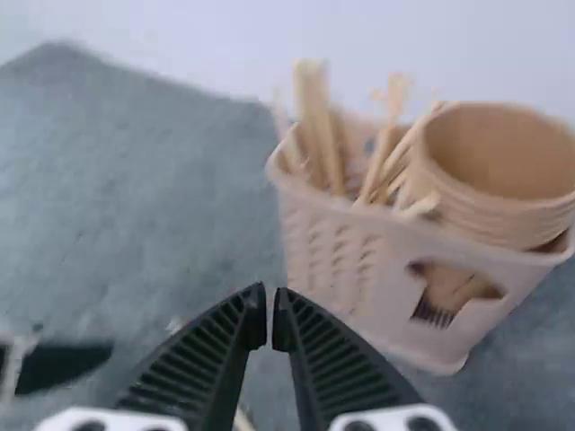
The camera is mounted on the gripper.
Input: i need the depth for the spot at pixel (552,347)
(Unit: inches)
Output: Approximately 11.7 in.
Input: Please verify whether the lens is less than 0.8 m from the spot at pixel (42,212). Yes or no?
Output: yes
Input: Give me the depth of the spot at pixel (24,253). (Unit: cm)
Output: 37.8 cm, roughly.
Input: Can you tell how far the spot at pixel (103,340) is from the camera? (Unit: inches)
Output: 12.6 in or so.
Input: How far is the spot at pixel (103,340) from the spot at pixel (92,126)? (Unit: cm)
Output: ~27.0 cm
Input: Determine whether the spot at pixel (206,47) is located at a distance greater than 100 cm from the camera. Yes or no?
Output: no
